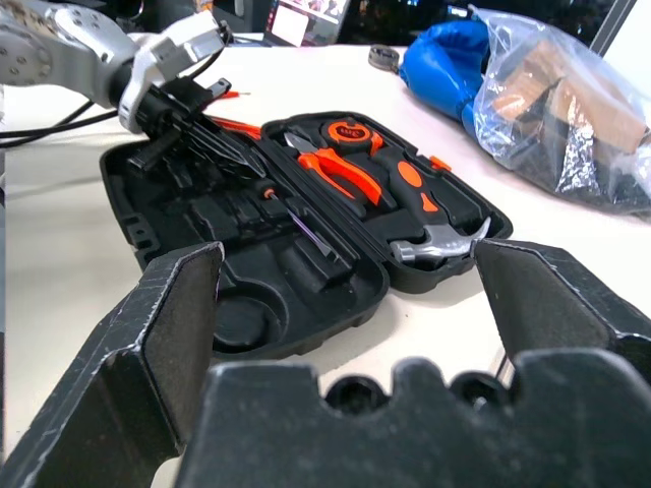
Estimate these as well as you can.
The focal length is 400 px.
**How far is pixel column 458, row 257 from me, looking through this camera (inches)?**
11.9

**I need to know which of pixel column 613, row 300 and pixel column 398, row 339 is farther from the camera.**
pixel column 398, row 339

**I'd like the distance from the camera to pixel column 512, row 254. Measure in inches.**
3.2

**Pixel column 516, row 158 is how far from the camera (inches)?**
17.2

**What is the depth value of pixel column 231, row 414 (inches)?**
1.8

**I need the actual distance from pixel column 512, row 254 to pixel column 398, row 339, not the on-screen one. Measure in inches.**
7.4

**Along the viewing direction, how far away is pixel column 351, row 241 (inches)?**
11.7

